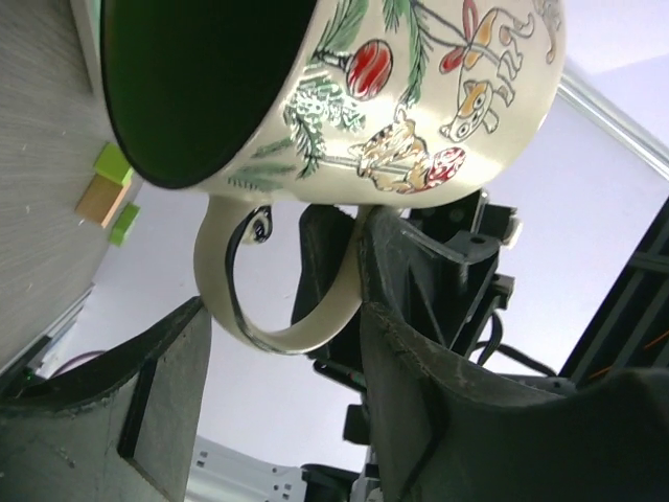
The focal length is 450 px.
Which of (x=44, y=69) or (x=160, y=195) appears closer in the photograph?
(x=44, y=69)

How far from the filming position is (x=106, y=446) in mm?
59

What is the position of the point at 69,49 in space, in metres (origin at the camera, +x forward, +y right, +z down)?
(0.199, -0.123, -0.094)

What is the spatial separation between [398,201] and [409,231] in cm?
2.4

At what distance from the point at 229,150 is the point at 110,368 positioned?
0.05 metres

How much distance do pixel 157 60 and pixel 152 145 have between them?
2.7 cm

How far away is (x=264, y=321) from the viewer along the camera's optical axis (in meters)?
0.79

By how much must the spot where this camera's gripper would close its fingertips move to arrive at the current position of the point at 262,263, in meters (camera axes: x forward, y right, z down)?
(0.623, -0.107, 0.002)

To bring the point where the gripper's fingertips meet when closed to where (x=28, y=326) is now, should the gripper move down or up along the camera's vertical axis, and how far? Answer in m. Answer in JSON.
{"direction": "down", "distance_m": 0.055}

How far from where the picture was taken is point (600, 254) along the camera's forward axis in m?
0.98

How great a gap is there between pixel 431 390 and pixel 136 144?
3.82 inches

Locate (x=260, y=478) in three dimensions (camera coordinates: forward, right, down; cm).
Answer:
(49.1, -8.2, 25.2)

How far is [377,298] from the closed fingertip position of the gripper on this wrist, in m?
0.03

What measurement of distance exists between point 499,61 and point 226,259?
0.09 m

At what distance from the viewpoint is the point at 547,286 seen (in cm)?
95.4

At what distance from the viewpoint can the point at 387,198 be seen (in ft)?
0.46

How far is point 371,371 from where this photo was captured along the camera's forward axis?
4.63 inches

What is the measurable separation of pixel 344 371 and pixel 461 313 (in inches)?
2.36

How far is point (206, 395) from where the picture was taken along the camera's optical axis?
79.1 cm

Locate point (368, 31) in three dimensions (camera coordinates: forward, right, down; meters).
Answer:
(0.084, 0.006, -0.040)

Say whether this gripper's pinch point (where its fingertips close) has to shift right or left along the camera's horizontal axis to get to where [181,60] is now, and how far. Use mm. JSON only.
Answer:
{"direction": "left", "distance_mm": 27}

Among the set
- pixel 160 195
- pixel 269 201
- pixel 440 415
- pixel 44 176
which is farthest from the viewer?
pixel 160 195

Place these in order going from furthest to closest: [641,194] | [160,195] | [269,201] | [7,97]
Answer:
1. [641,194]
2. [160,195]
3. [7,97]
4. [269,201]

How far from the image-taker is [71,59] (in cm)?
20.7

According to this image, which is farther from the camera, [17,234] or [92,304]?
[92,304]

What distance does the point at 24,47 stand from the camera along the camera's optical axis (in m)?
0.16
